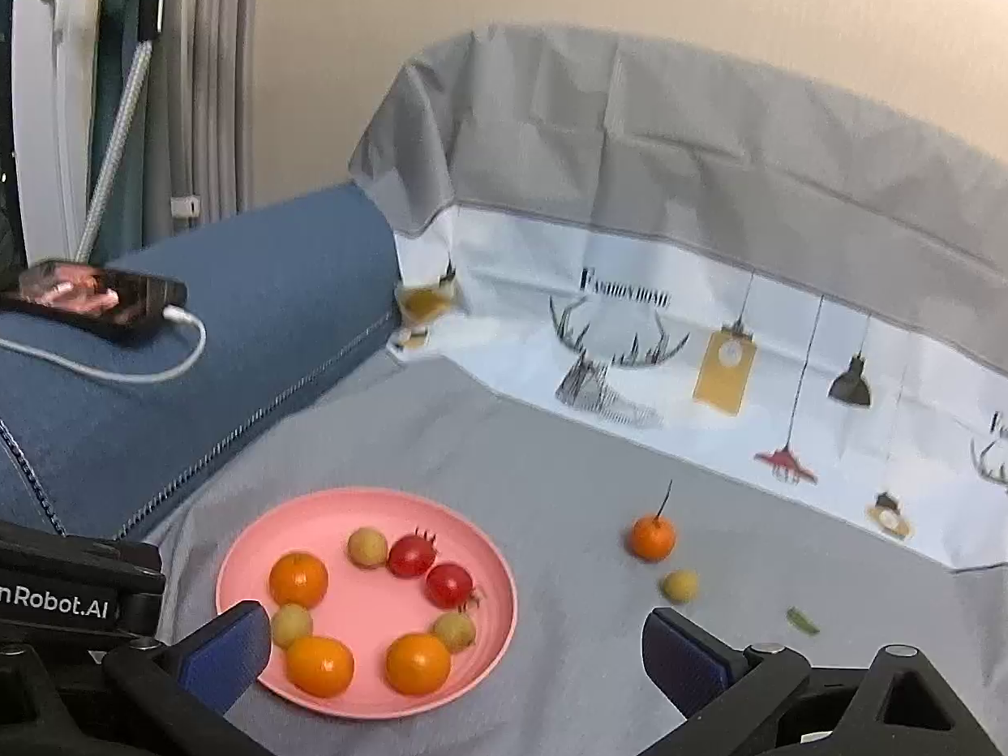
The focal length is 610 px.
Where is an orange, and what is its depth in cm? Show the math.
Position in the image: (415, 659)
Edges: (385, 664), (450, 664)
Apparent size = 450 - 385 = 65 px
Physical size ≈ 3.9 cm
Distance = focal length * physical size / apparent size = 610 * 3.9 / 65 = 36.6 cm
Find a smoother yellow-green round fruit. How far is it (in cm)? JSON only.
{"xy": [676, 585], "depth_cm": 44.9}
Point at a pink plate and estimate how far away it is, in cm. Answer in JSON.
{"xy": [366, 607], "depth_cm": 40.9}
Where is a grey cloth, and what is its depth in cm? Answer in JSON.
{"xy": [555, 490], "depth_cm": 54.9}
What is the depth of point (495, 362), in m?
0.717
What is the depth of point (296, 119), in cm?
98.2
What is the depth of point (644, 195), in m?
0.673
